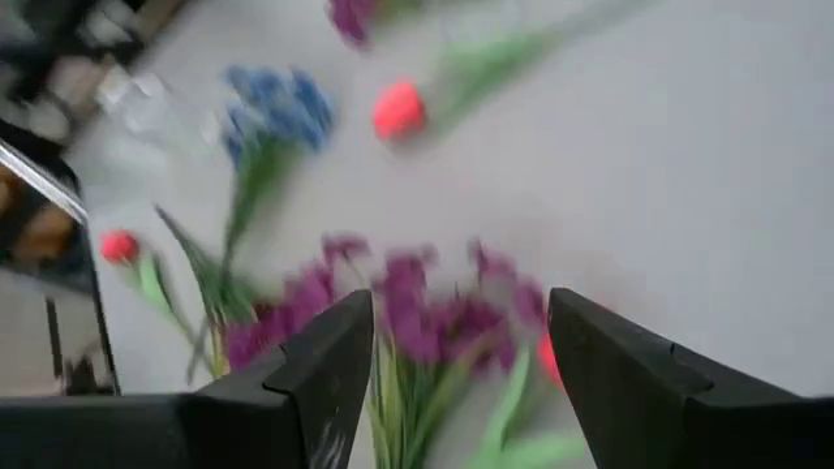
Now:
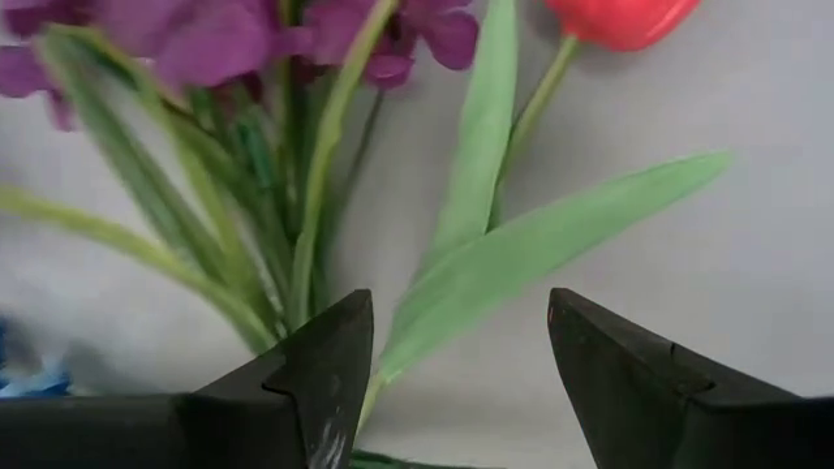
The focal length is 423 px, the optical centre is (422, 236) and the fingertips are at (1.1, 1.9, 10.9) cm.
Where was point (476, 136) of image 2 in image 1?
[503, 403]
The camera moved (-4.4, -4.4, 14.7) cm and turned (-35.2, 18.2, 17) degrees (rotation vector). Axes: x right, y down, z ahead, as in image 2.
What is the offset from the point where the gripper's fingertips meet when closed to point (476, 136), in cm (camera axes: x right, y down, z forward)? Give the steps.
In image 1: (503, 403)
Lens distortion: small
Corrected for the turn = (503, 403) rotated by (35.2, -18.2, -17) degrees = (369, 125)
Shift in x = 369 − 476 = -107 px
Pixels from centre = 369 − 422 = -53 px
Depth = (focal length × move right − pixels from centre × move ahead) ÷ shift = (423 × (-4.4) − (-53) × 14.7) ÷ (-107) = (-1861.2 − (-779.1)) ÷ (-107) = -1082.1 ÷ (-107) = 10.1 cm
Right of the camera = (x − centre x) × depth ÷ focal length = (476 − 422) × 10.1 ÷ 423 = 1.3 cm
Down from the camera = (y − centre y) × depth ÷ focal length = (136 − 236) × 10.1 ÷ 423 = -2.4 cm
Offset = (right, down, depth) − fingertips = (1.3, -2.4, 10.1) − (1.1, 1.9, 10.9) = (0.2, -4.3, -0.8) cm
Between the fingers? no
